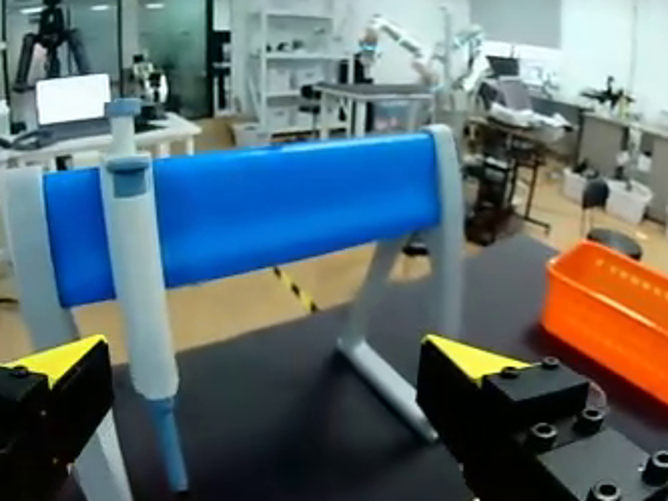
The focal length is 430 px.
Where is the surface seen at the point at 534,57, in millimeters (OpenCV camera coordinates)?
(2811, -2433, 4864)

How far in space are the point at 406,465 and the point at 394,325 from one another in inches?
8.40

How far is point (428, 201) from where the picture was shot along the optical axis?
308 mm

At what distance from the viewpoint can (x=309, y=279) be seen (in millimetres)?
2081

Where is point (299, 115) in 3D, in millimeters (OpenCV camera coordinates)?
(-363, -1515, 4613)

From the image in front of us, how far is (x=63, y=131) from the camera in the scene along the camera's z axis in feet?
4.751

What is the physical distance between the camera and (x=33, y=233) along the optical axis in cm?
16.5

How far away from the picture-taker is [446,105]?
9.050ft

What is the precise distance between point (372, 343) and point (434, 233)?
22.1cm

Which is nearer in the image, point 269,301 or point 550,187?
point 269,301

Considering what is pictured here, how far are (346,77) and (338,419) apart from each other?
508.0cm

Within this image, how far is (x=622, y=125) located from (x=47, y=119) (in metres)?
4.175

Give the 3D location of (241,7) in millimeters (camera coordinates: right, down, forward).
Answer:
(-987, -2775, 4213)

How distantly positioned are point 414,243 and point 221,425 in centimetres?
140.0

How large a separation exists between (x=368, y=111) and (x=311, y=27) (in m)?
1.300

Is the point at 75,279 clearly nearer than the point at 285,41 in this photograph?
Yes

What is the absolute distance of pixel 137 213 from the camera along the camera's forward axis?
170 millimetres

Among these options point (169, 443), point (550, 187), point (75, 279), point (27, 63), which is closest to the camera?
point (75, 279)

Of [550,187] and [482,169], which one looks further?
[550,187]

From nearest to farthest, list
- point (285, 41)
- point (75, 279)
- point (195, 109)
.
point (75, 279), point (285, 41), point (195, 109)

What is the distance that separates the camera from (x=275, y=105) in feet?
14.678

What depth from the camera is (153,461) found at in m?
0.319

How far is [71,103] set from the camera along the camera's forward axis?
1.531m
